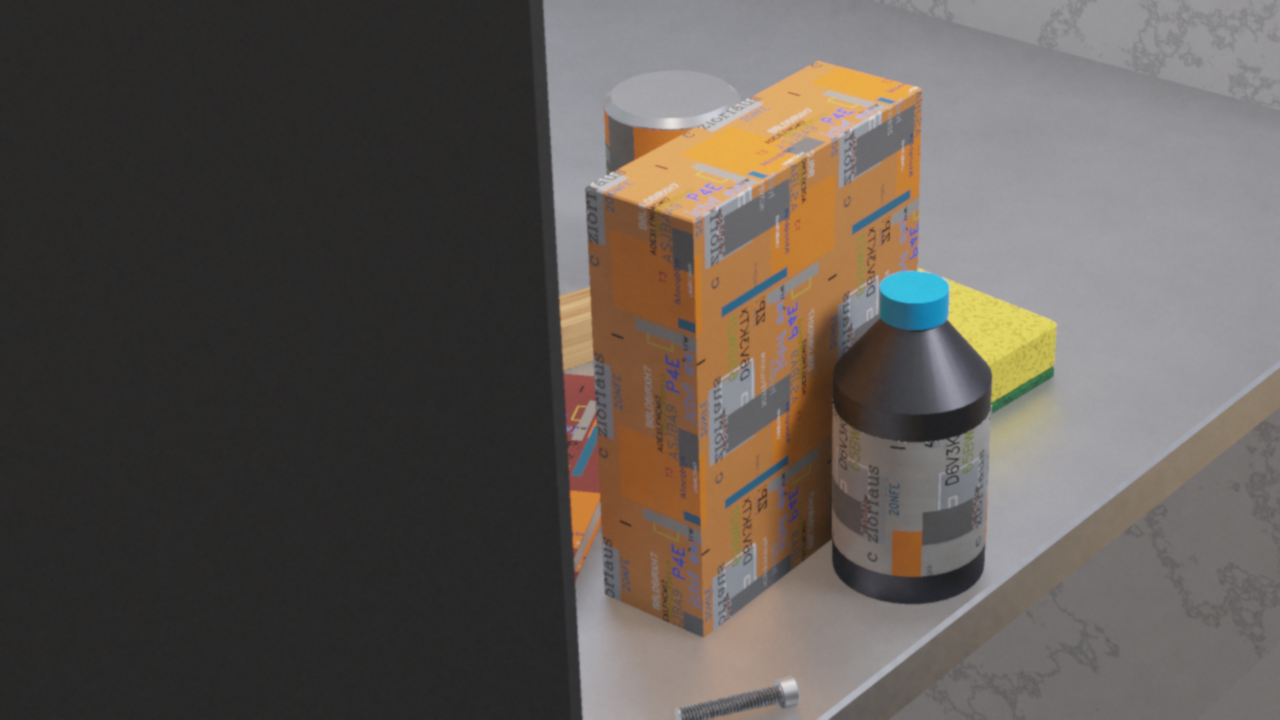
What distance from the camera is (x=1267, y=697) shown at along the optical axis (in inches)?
18.57

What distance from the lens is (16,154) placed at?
2.290 feet

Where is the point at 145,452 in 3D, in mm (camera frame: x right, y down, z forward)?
(-147, 27, 734)

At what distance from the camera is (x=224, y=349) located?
703 mm

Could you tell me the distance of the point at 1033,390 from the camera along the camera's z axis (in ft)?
4.14

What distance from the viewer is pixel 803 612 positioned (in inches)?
43.21

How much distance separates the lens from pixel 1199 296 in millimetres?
1344

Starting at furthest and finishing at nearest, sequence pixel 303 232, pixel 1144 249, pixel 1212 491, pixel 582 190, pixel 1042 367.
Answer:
pixel 1212 491 > pixel 582 190 > pixel 1144 249 > pixel 1042 367 > pixel 303 232

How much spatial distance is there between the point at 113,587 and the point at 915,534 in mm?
425

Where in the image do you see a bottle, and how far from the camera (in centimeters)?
[910, 450], 106.1 centimeters

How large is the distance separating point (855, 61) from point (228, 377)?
3.281 feet

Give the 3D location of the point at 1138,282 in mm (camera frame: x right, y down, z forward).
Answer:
(275, -43, 1361)

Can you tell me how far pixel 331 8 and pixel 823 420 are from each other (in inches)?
20.28

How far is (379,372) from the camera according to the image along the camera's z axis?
0.69 metres

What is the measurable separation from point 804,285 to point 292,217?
16.75 inches

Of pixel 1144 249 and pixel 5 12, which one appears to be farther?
pixel 1144 249

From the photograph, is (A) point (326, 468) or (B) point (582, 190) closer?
(A) point (326, 468)

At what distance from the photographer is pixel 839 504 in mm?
1101
